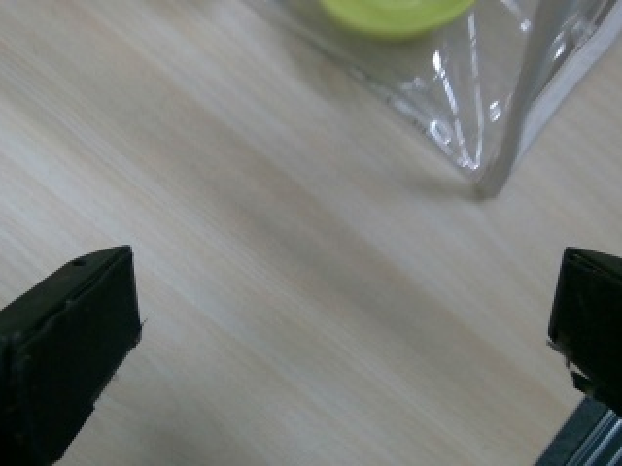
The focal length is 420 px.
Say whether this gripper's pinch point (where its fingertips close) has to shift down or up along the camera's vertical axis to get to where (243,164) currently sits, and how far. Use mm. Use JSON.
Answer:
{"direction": "up", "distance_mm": 42}

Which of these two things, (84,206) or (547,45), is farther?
(547,45)

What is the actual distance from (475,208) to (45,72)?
0.23 meters

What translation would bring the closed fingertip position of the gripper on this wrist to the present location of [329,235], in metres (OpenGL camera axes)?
(0.002, 0.005, -0.107)

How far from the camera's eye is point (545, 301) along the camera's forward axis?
0.23 meters

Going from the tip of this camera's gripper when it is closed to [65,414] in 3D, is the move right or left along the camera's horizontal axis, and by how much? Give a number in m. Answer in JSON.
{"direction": "left", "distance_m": 0.046}

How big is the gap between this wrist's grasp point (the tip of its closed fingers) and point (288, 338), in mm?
117

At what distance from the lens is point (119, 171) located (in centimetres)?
21.0

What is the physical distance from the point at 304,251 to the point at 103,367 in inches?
5.76

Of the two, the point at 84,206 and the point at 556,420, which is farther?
the point at 556,420

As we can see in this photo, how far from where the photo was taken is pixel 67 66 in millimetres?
208

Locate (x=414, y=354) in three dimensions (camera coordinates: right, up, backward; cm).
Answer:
(5.5, -6.4, -22.3)

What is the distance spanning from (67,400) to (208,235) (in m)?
0.15

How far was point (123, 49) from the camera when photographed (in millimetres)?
210

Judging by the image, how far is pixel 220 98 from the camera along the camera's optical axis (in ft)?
0.70

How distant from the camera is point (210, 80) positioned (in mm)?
214

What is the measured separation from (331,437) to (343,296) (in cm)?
7.4

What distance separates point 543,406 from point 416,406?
2.75 inches

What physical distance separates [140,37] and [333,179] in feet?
0.40

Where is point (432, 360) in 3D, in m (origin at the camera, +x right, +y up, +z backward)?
(0.064, -0.067, -0.224)

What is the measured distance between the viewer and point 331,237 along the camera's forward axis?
0.22m

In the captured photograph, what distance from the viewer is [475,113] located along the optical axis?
0.23m

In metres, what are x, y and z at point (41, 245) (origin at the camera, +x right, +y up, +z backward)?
(-0.134, -0.006, -0.206)

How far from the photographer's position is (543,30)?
229 millimetres
